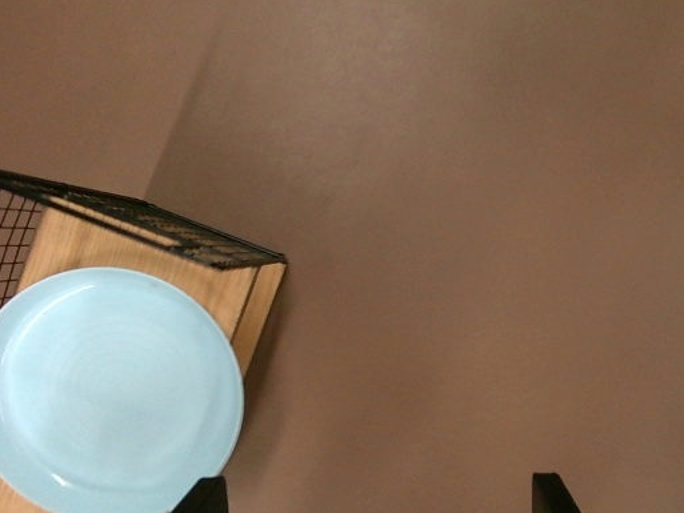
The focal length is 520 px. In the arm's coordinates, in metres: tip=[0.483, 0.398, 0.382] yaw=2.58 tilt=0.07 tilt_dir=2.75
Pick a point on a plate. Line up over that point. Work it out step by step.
Plate: at (104, 393)
Where the gripper would land: (376, 313)
Error right in the image ≈ -0.201 m
Error up in the image ≈ -0.032 m
Image right, in the arm's axes = (cos(yaw), sin(yaw)) = (cos(2.58), sin(2.58)) = (-0.846, 0.533)
Image up, in the arm's axes = (-sin(yaw), cos(yaw)) = (-0.533, -0.846)
Move = error right × image right + error up × image up = -0.201 × (-0.846, 0.533) + (-0.032) × (-0.533, -0.846) = (0.187, -0.080) m
Target = tip + move = (0.483, 0.398) + (0.187, -0.080) = (0.670, 0.318) m
Length of the move = √(0.187² + (-0.080)²) = 0.203 m
Already lined up (within 0.02 m)? 0.203 ≥ 0.02, so no
